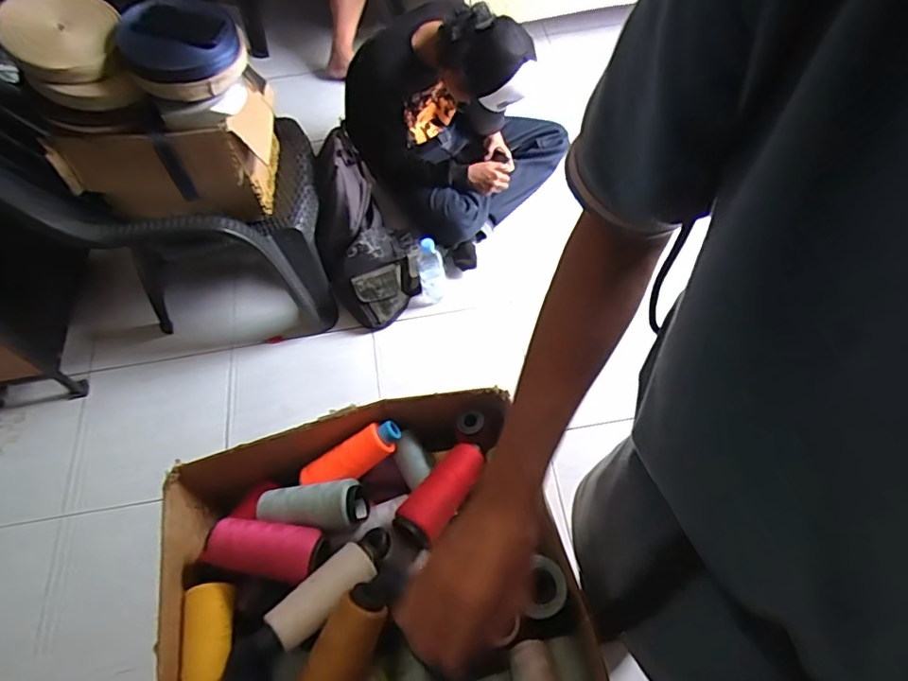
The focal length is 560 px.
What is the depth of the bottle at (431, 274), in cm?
150.9
